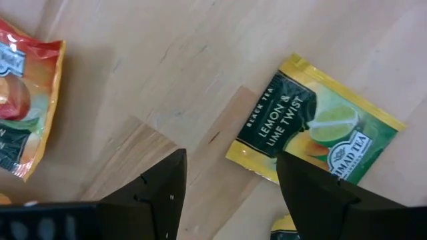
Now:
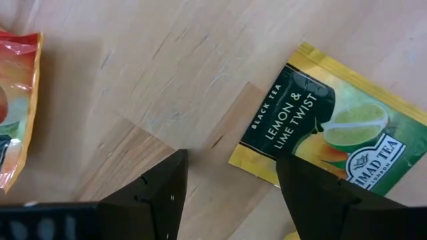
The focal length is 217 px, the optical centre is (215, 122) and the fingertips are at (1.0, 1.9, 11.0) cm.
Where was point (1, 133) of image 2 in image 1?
[22, 128]
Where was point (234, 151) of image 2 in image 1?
[230, 146]
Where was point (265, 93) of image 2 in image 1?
[259, 95]
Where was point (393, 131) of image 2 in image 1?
[362, 127]
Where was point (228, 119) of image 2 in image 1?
[225, 118]
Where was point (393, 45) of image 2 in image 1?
[362, 57]
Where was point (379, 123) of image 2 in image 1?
[352, 121]
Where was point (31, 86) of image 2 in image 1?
[52, 86]
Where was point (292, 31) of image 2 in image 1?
[282, 43]
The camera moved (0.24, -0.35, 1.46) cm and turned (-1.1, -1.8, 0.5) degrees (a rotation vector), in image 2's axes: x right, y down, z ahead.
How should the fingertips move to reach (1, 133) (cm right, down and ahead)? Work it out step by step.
In image 1: (22, 128)
Lens distortion: small
Without the rotation = (22, 128) rotated by (1.1, 1.8, -0.5) degrees = (34, 125)
Parallax in x = 34 - 1 = 33 px
Pixels from centre = 34 - 215 = -181 px
Depth = (focal length · move right - pixels from centre · move ahead) / parallax = (217 · 0.24 - (-181) · 1.46) / 33 = (52.08 - (-264.26)) / 33 = 316.34 / 33 = 9.6 cm
Right of the camera ≈ -9.6 cm
Down from the camera ≈ 0.5 cm
Offset = (right, down, depth) - fingertips = (-9.6, 0.5, 9.6) - (1.0, 1.9, 11.0) = (-10.6, -1.4, -1.4) cm
Between the fingers? no
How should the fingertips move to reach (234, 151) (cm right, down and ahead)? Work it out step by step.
In image 1: (230, 146)
Lens distortion: small
Without the rotation = (230, 146) rotated by (1.1, 1.8, -0.5) degrees = (237, 142)
Parallax in y = 142 - 151 = -9 px, too small to triangulate
Estimated depth ≈ 10.7 cm
Right of the camera = (x - centre x) · depth / focal length = (234 - 215) · 10.7 / 217 = 0.9 cm
Down from the camera = (y - centre y) · depth / focal length = (151 - 122) · 10.7 / 217 = 1.4 cm
Offset = (right, down, depth) - fingertips = (0.9, 1.4, 10.7) - (1.0, 1.9, 11.0) = (-0.1, -0.5, -0.3) cm
Between the fingers? yes
